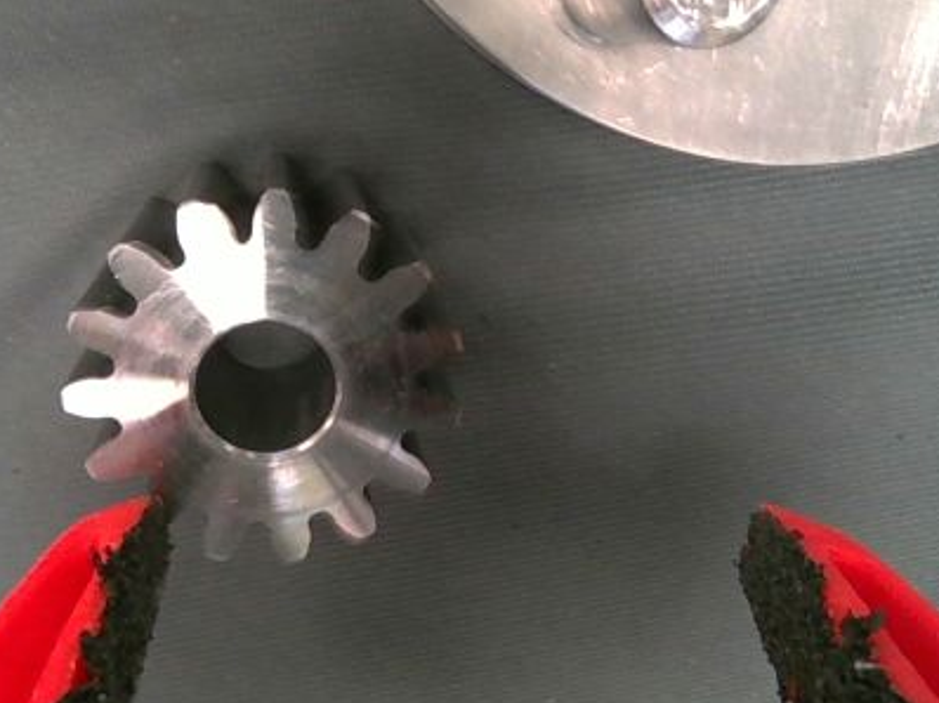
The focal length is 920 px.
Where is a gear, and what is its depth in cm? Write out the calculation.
Pixel: (296, 414)
Edges: (72, 332), (421, 413)
Apparent size = √((421 - 72)² + (413 - 332)²) = 358 px
Real size ≈ 3.9 cm
Depth = focal length × real size / apparent size = 920 × 3.9 / 358 = 10.0 cm
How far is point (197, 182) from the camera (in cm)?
10.4
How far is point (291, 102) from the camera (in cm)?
10.6
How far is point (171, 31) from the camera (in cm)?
10.3
